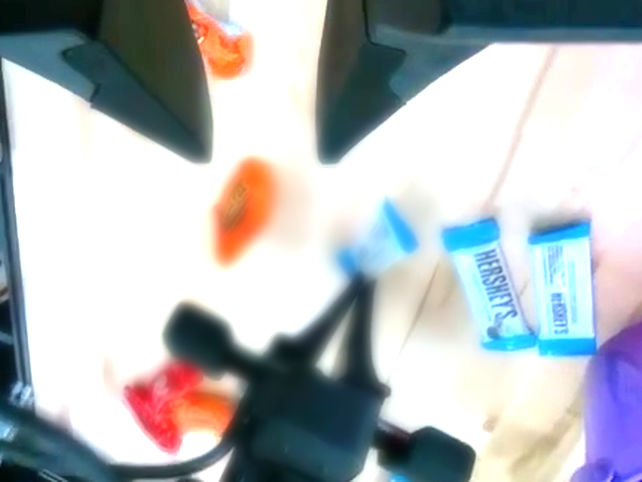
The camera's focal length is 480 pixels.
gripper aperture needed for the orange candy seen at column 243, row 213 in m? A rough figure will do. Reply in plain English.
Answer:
The width across the orange candy seen at column 243, row 213 works out to 0.04 meters.
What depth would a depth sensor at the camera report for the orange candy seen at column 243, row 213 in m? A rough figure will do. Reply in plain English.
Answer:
From the lens, the orange candy seen at column 243, row 213 is about 0.33 meters away.
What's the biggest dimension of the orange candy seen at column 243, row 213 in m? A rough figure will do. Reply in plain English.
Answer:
The longest measurement of the orange candy seen at column 243, row 213 is around 0.07 meters.
